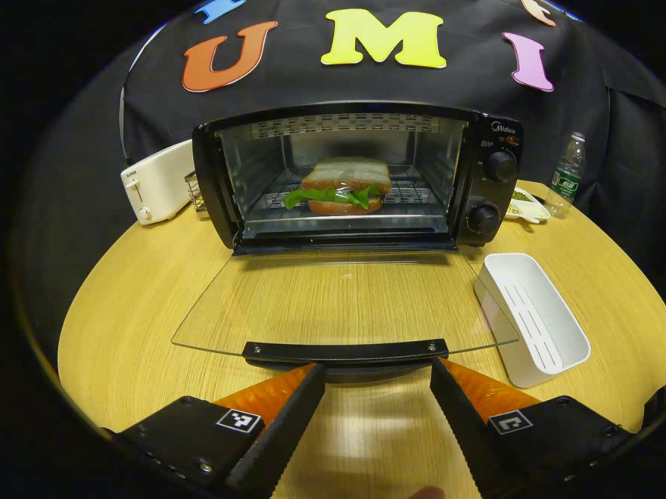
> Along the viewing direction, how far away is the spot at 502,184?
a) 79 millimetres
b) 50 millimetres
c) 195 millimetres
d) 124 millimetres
c) 195 millimetres
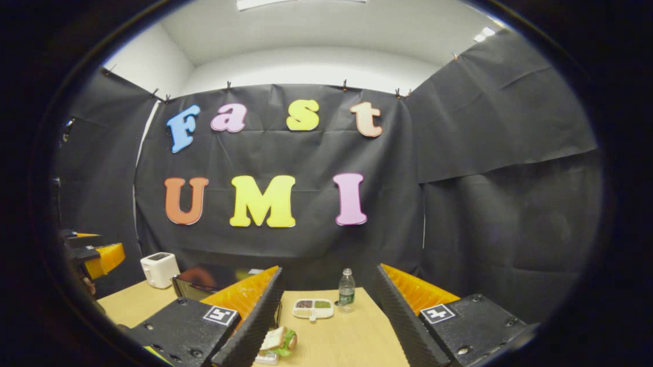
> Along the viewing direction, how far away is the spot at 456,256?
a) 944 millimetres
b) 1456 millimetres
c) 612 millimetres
c) 612 millimetres
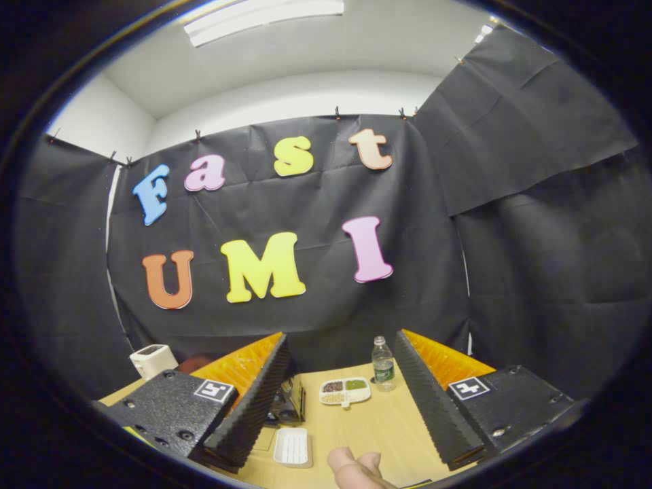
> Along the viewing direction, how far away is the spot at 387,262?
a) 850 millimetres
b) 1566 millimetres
a) 850 millimetres
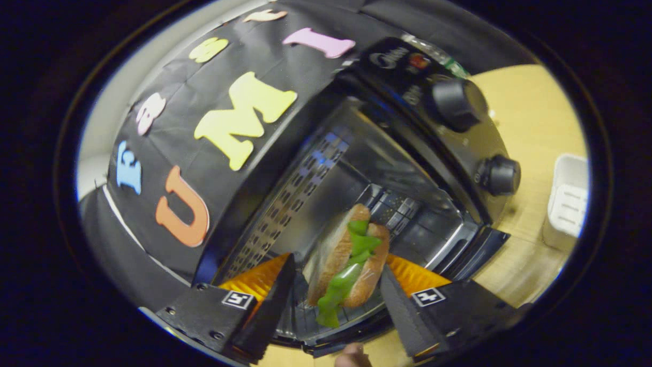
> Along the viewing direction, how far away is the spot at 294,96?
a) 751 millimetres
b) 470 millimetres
b) 470 millimetres
